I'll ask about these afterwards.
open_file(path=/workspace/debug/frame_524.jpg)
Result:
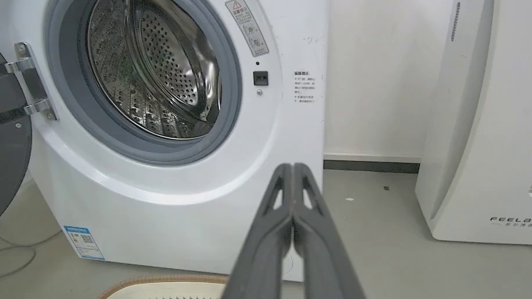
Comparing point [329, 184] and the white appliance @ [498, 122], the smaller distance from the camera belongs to the white appliance @ [498, 122].
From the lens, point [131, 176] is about 23.1in away.
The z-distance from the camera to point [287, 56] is 15.6in.
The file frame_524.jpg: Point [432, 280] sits 24.7in from the camera.
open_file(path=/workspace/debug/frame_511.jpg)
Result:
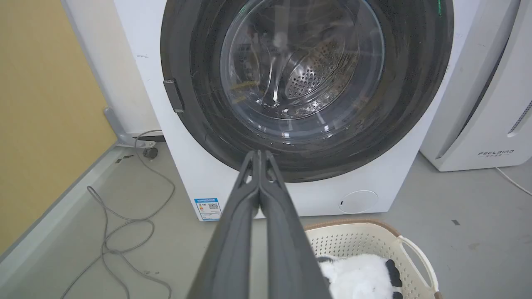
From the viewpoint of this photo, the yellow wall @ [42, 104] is 26.5in away.
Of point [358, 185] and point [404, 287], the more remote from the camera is point [358, 185].
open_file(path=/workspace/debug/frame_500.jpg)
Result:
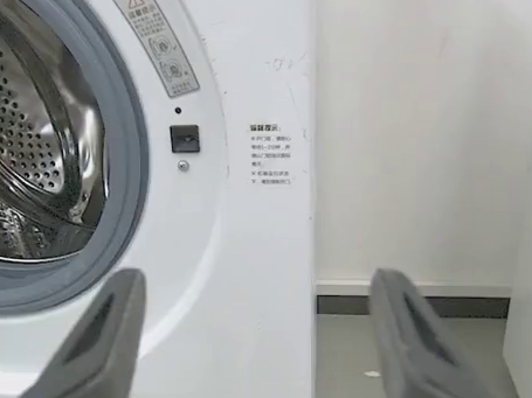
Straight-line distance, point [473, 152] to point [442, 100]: 3.8in.
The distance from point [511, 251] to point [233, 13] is 29.5in.
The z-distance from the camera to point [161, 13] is 16.5in.
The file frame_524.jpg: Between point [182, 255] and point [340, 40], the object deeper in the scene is point [340, 40].
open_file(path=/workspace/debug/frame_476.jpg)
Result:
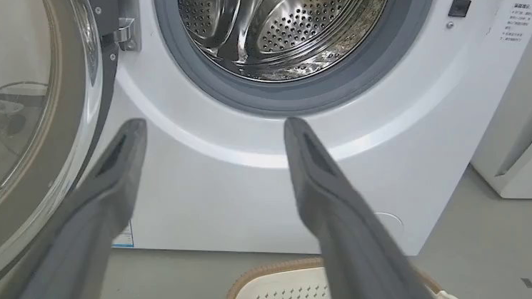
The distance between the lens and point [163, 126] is 18.9in.
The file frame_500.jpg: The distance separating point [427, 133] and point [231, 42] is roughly 22.8in.
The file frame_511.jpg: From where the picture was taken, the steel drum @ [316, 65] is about 16.8in away.
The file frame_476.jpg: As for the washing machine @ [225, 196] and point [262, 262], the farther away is point [262, 262].
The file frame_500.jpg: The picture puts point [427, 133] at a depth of 36.0in.
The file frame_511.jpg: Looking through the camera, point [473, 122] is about 24.8in away.
